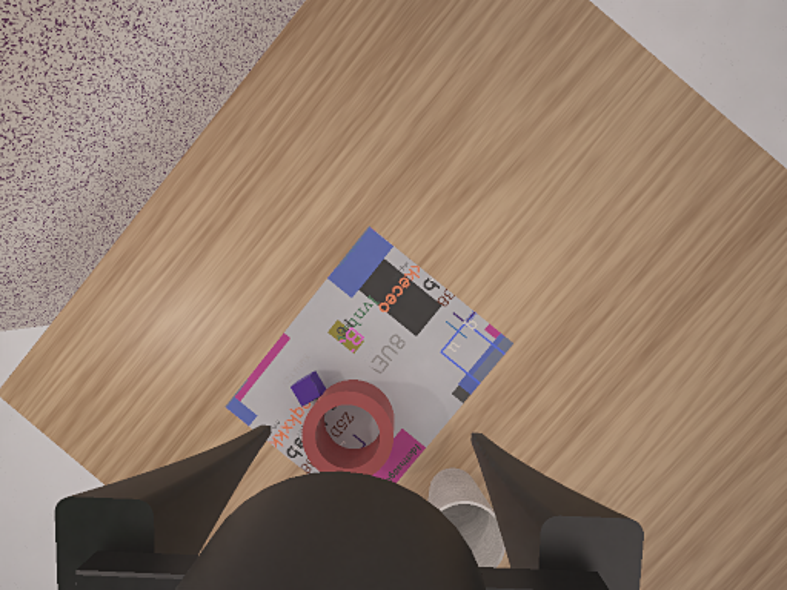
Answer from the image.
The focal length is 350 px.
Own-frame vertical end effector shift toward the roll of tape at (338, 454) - Down.
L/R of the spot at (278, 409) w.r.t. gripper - Left.
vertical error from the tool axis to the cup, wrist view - Down 24.0 cm.
